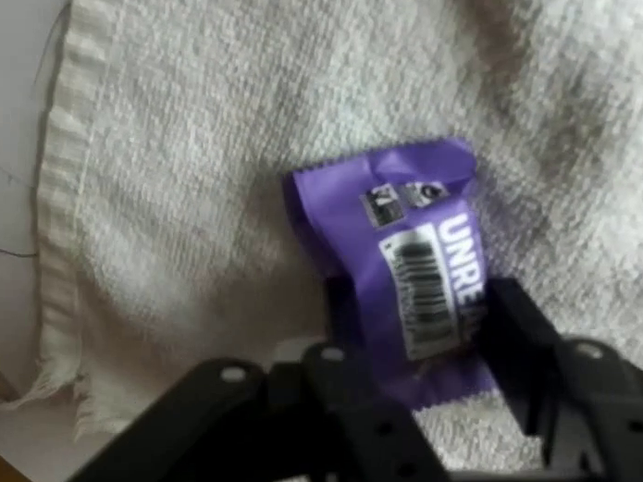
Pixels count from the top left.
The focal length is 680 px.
1. What depth does the camera see the small purple crinkle-wrapped packet at (383, 220) at, in cm? A rough figure will do.
approx. 15 cm
2. Judging by the image, how wide do you think the small purple crinkle-wrapped packet at (383, 220) is, in cm? A rough figure will do.
approx. 4 cm
3. How far are the small purple crinkle-wrapped packet at (383, 220) and the white terrycloth towel at (637, 40) from each other, in cm? A rough figure will do.
approx. 7 cm
4. distance from camera to the white terrycloth towel at (637, 40), in cm? A rough figure will do.
approx. 14 cm
5. What's the end-to-end length of the small purple crinkle-wrapped packet at (383, 220), in cm? A rough figure will do.
approx. 6 cm
